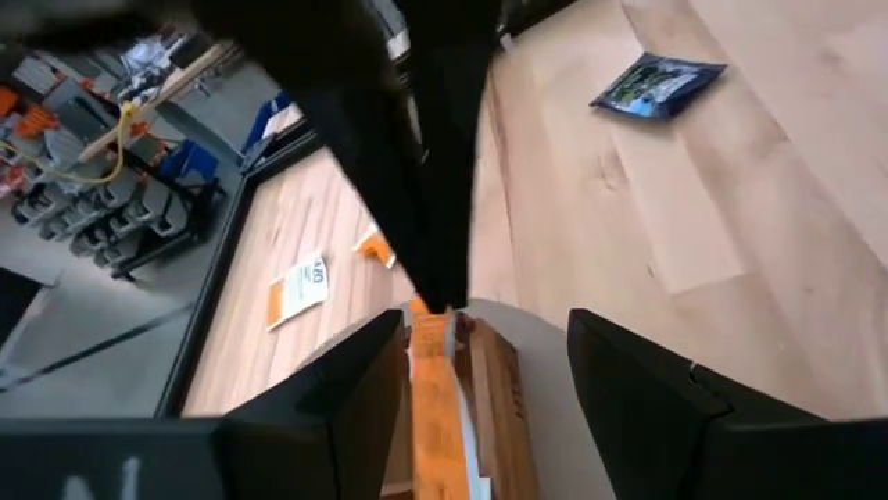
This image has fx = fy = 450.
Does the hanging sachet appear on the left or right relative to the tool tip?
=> left
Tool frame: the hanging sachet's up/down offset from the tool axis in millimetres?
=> 10 down
